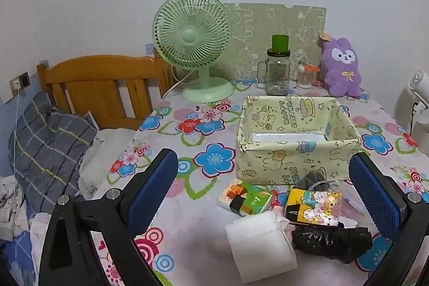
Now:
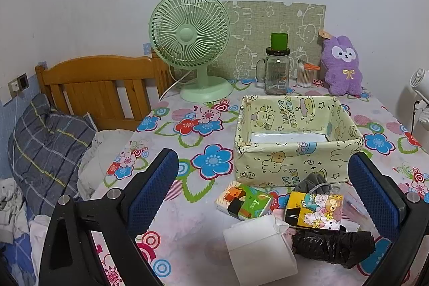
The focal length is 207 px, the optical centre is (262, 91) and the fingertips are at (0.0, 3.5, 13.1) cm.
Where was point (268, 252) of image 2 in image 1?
[269, 247]
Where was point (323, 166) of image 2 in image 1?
[322, 165]
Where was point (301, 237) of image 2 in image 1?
[300, 233]
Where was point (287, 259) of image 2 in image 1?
[287, 254]
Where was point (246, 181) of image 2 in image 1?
[247, 179]
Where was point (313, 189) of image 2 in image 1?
[312, 186]
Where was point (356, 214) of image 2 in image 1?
[354, 211]
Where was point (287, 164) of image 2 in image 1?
[287, 162]
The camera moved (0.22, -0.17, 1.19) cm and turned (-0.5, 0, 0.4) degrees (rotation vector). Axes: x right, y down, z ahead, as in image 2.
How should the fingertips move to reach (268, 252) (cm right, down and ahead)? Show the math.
Match in image 1: (269, 247)
Lens distortion: too large to triangulate
Depth by eye: about 18.8 cm
Right of the camera: about 0.7 cm
Down from the camera: about 18.8 cm
From the fingertips = (right, down, depth) - fingertips = (0.7, 18.8, 18.8) - (0.0, 3.5, 13.1) = (0.7, 15.3, 5.7) cm
Between the fingers? no
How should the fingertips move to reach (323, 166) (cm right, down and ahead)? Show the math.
Match in image 1: (322, 165)
Lens distortion: small
With the camera's turn undone = (322, 165) rotated by (0.5, 0, -0.4) degrees = (322, 163)
Disparity in y = 163 - 166 = -3 px, too small to triangulate
Depth by eye: about 29.7 cm
Right of the camera: about 9.6 cm
Down from the camera: about 11.7 cm
From the fingertips = (right, down, depth) - fingertips = (9.6, 11.7, 29.7) - (0.0, 3.5, 13.1) = (9.6, 8.2, 16.6) cm
Between the fingers? no
